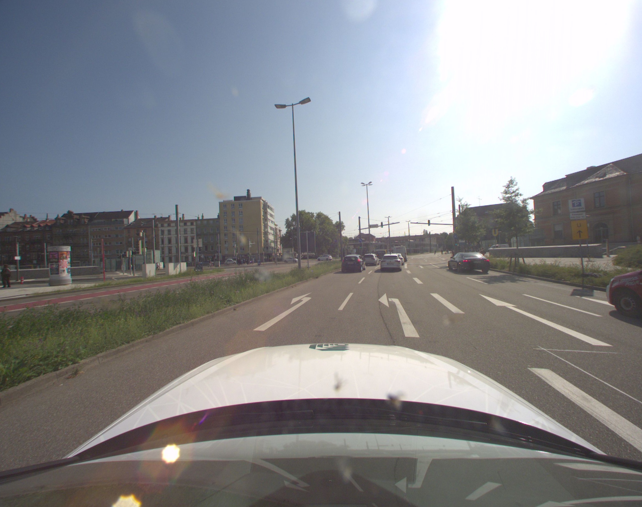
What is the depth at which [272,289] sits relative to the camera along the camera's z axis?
32.4 feet

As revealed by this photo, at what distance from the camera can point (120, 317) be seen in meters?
4.80

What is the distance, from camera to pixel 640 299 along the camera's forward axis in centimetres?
502

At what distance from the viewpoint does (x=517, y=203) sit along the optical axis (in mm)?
14869

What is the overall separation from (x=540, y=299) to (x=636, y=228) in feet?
151

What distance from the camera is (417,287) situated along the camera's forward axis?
406 inches

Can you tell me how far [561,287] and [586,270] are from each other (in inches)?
122

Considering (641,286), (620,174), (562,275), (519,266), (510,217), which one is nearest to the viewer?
(641,286)

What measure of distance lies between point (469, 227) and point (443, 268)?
30.2 feet

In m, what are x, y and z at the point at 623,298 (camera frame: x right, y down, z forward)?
(6.89, 1.02, 5.35)

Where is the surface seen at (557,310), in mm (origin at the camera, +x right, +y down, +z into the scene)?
(5972, 1414, 5957)

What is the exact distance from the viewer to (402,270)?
67.5 ft

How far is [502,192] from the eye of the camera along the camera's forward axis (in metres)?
16.3

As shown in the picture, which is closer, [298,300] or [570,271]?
[298,300]

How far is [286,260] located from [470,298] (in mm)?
59627

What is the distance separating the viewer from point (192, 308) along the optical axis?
5.93 meters

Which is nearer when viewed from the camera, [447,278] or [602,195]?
[447,278]

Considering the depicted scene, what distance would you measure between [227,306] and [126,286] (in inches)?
518

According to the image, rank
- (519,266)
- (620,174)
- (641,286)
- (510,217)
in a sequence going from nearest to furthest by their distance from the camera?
1. (641,286)
2. (519,266)
3. (510,217)
4. (620,174)

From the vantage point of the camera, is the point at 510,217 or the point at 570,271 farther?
the point at 510,217

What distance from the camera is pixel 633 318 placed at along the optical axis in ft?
16.7

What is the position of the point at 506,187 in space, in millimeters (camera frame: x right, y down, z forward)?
(12671, -4438, 16124)

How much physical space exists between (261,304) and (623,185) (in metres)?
53.5
